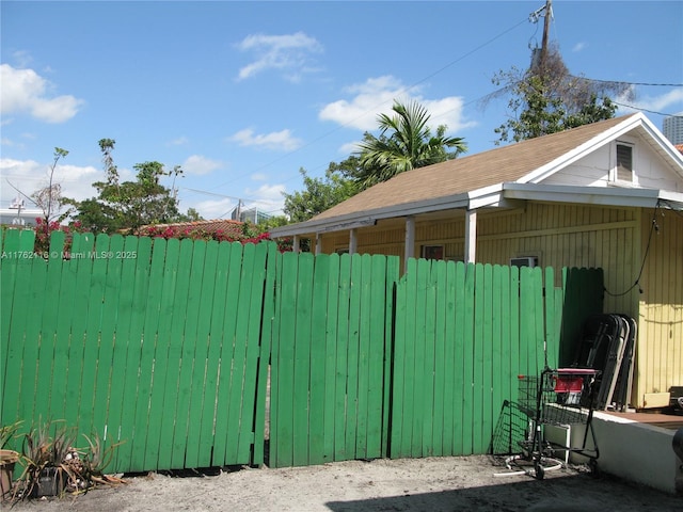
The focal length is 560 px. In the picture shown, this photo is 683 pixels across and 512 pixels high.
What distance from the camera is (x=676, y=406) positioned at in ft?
22.8

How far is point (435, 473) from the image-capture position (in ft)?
18.1

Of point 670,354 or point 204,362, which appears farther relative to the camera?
point 670,354

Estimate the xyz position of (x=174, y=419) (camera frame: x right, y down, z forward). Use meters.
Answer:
(-1.47, 1.44, 4.94)

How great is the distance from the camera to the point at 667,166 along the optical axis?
12273 millimetres

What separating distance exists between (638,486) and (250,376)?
391 cm

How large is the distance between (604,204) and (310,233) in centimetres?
807

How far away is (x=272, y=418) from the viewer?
17.4 feet

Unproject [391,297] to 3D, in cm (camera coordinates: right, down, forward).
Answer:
(52, 43, 588)

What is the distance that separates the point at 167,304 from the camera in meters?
4.93

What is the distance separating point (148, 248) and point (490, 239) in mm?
6554

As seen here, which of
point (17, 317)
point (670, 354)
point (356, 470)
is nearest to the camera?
point (17, 317)

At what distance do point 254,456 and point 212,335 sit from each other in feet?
3.95

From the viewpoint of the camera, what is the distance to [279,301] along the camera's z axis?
5355mm

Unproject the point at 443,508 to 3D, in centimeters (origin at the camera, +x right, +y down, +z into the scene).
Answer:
(83, 207, 460)

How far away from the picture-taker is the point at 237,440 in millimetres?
5133

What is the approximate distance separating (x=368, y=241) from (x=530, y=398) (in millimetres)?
8242

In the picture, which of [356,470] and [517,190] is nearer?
[356,470]

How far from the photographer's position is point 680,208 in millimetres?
6488

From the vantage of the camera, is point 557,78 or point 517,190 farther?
point 557,78

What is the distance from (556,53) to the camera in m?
24.8

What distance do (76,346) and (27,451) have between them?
86cm

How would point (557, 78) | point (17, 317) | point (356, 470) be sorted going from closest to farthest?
point (17, 317)
point (356, 470)
point (557, 78)
